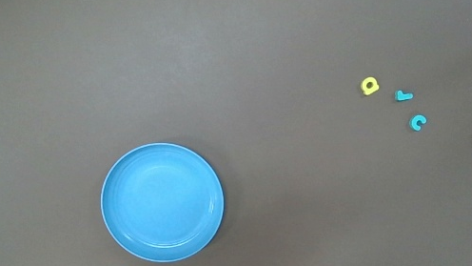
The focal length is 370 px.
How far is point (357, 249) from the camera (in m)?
0.646
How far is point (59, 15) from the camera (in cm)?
55.9
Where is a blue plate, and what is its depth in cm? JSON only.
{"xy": [162, 193], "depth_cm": 61.1}
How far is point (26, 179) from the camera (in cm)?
60.6
